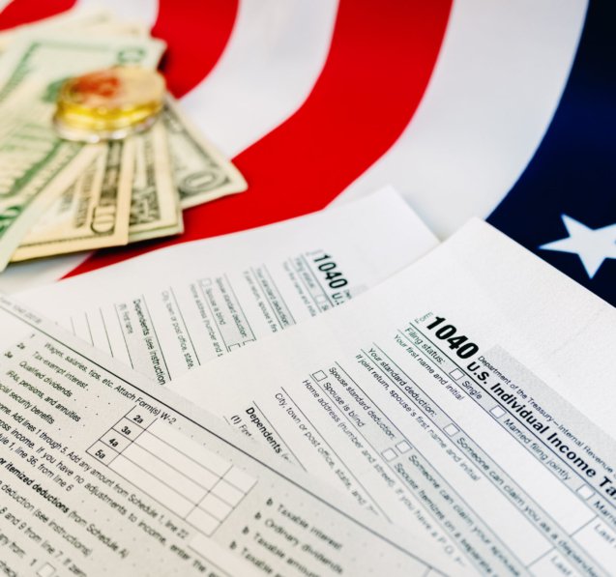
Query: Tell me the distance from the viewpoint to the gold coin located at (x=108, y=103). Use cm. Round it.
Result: Roughly 34 cm
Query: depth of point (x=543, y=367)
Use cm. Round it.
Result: Roughly 25 cm
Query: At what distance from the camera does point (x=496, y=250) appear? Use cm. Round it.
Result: Roughly 27 cm
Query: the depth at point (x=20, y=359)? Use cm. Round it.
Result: Roughly 25 cm
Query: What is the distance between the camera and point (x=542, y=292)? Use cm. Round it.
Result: Roughly 26 cm
